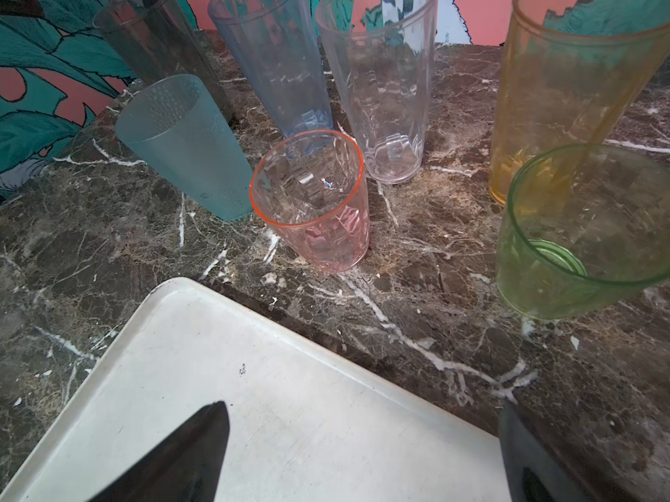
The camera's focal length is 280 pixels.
In a top-bottom mirrored copy of this photo, which side shows the teal tumbler at (173, 128), left or right?

Left

If the teal tumbler at (173, 128) and the tall amber tumbler at (583, 55) were slid sideways until both sat on one line of sight from the camera, which would block the view of the other, the tall amber tumbler at (583, 55) or the teal tumbler at (173, 128)?

The tall amber tumbler

After rotating the picture a whole turn, is the tall amber tumbler at (583, 55) on the right or left of the teal tumbler at (173, 128)?

Right

If a background remover erased everything farther away than the nearer of the teal tumbler at (173, 128) and the tall amber tumbler at (583, 55), would the teal tumbler at (173, 128) survive?

No

